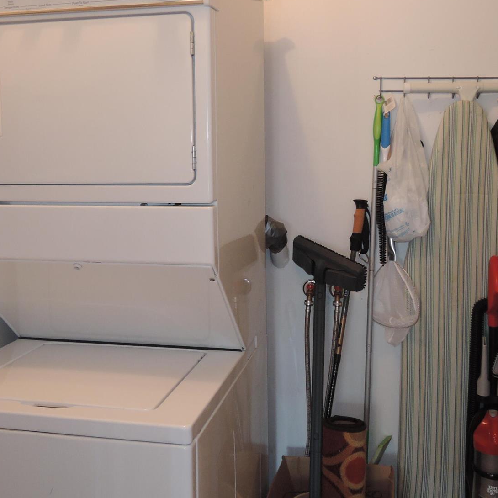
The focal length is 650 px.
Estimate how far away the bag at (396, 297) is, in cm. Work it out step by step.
Edge pixels: (396, 261), (396, 345)
Physical size ≈ 27.6 cm
Apparent size = 345 − 261 = 84 px
Depth = focal length × physical size ÷ apparent size = 650 × 27.6 ÷ 84 = 213.6 cm
